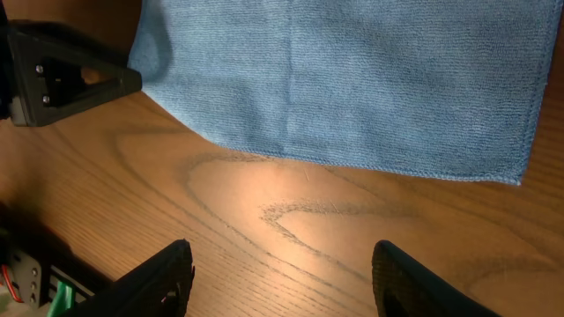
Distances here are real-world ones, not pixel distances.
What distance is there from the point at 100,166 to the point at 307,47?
0.252m

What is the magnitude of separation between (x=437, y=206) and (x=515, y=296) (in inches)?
2.81

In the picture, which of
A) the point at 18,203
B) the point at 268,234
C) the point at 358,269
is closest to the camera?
the point at 358,269

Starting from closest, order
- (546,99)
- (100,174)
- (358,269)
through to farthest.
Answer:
(546,99) < (358,269) < (100,174)

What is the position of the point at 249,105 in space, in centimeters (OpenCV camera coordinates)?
(-2.4, -4.2, 22.9)

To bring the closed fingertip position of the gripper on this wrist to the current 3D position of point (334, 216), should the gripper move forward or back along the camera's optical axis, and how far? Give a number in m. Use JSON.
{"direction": "forward", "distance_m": 0.122}

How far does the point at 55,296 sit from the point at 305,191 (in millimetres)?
325

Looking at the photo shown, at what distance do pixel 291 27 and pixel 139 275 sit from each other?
19.1 cm

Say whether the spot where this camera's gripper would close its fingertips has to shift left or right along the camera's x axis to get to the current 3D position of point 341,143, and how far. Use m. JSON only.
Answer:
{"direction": "right", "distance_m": 0.045}

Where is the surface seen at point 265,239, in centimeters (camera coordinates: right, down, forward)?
(-1.2, 7.0, 24.2)

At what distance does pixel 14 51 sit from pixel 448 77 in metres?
0.274

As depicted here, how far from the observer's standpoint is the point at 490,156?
172 millimetres

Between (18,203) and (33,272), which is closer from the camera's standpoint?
(33,272)

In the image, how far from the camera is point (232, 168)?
24.5cm

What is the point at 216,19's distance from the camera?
0.753 feet

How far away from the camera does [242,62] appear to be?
22.6 centimetres

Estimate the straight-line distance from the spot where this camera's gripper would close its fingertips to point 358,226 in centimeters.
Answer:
13.1

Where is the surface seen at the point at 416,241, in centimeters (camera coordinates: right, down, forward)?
(9.5, 5.9, 19.7)

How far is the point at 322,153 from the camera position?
213mm

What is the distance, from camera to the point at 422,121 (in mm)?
185

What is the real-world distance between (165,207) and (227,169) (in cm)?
8.4

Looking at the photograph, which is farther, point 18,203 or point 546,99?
point 18,203

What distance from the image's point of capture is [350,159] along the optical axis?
20.5cm

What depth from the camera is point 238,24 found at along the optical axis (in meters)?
0.223

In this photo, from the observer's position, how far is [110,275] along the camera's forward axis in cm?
32.6

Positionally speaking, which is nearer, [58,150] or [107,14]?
[107,14]

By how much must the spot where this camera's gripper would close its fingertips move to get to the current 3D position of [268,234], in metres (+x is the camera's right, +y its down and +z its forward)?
(-0.009, 0.030, 0.146)
